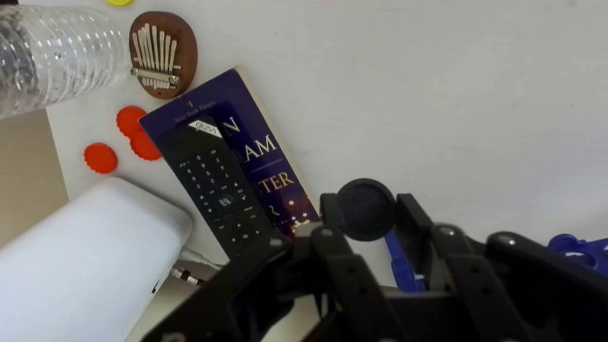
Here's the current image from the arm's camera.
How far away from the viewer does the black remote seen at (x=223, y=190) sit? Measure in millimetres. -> About 293 millimetres from the camera.
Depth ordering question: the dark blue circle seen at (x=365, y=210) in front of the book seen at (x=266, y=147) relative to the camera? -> Yes
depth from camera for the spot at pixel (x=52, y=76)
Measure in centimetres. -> 22.9 centimetres or so.
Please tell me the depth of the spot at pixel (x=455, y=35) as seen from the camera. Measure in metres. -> Somewhere near 0.272 metres.
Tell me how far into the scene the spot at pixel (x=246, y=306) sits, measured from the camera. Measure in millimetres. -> The depth is 95 millimetres.
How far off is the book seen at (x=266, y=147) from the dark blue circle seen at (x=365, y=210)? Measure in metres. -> It comes to 0.150 metres.
